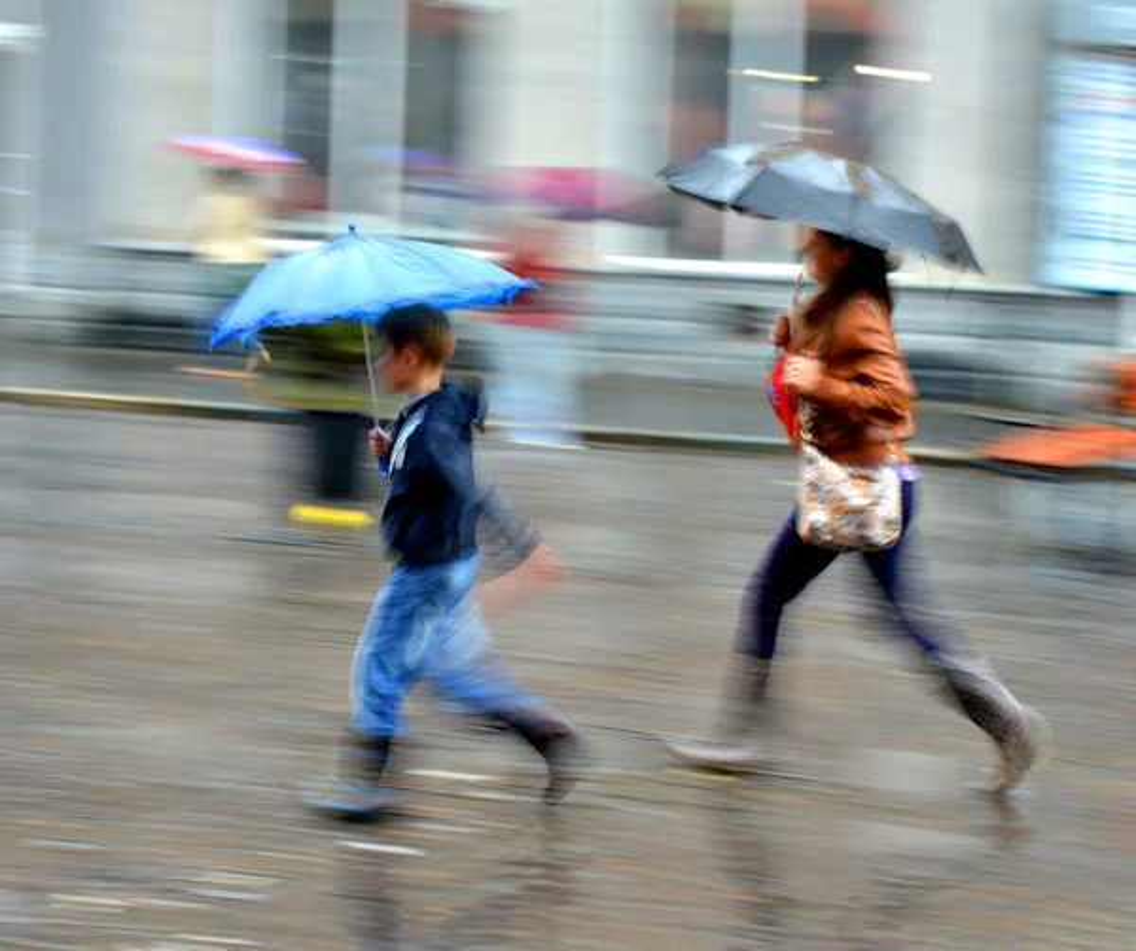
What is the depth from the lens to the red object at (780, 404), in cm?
1193.0
